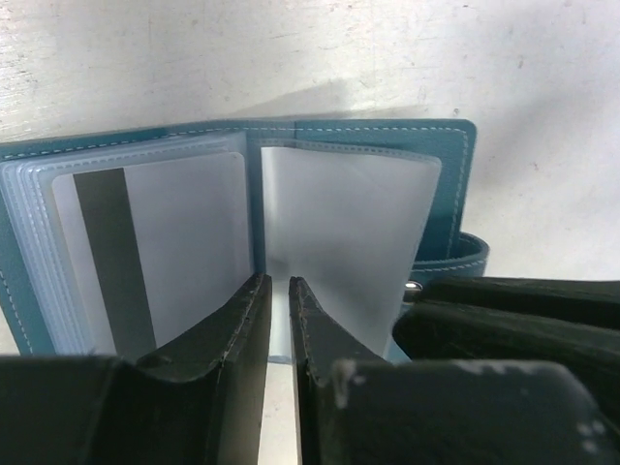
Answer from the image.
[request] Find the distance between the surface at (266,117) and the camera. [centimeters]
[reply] 14.5 centimeters
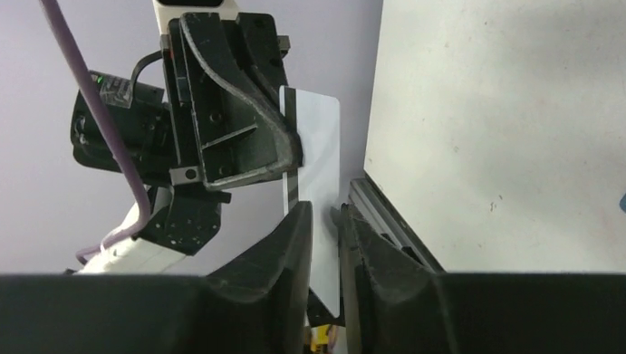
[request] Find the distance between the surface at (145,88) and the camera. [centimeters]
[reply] 28.9 centimeters
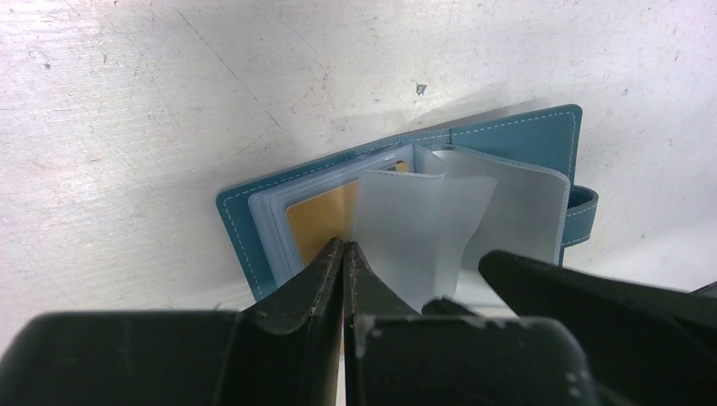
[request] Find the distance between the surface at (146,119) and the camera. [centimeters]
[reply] 12.1 centimeters
